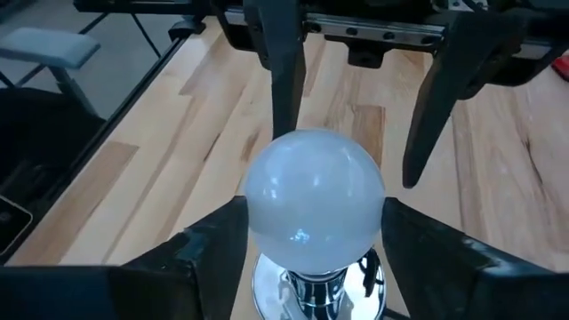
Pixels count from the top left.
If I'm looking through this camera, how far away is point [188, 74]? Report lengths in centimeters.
Depth: 39.0 cm.
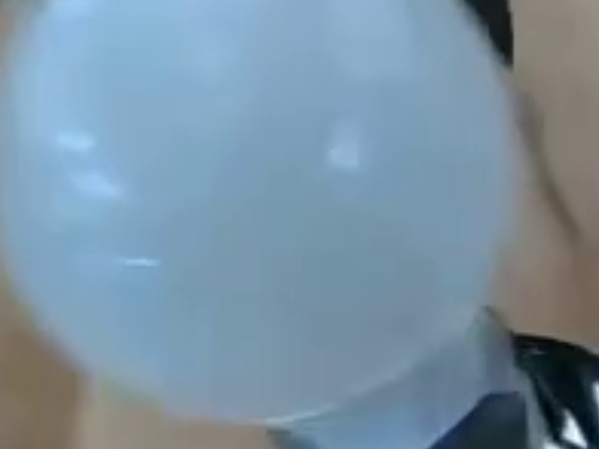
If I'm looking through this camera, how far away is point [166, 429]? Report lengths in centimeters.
Depth: 26.6 cm.
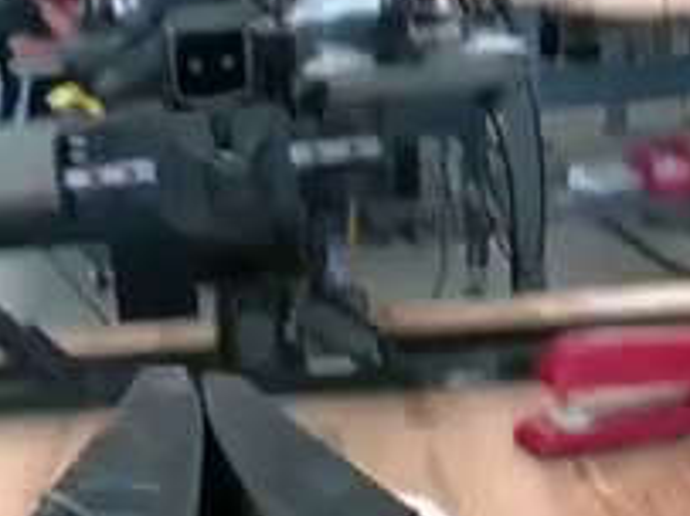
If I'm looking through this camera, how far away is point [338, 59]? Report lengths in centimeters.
Depth: 125.9 cm.
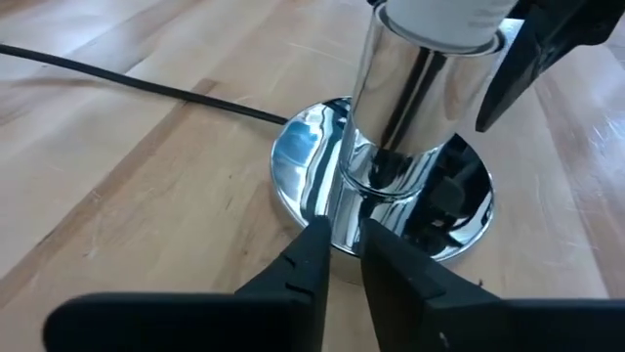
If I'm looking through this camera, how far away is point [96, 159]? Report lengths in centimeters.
Depth: 13.6 cm.
